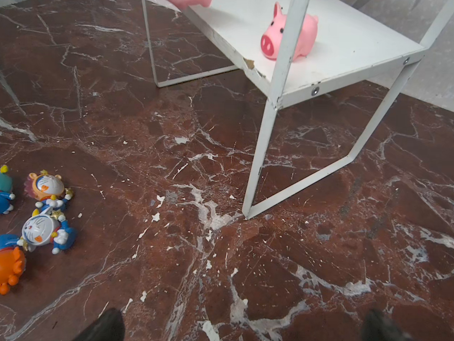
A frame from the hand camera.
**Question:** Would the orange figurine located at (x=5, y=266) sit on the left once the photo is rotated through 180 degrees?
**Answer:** no

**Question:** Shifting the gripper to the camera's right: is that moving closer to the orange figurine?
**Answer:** no

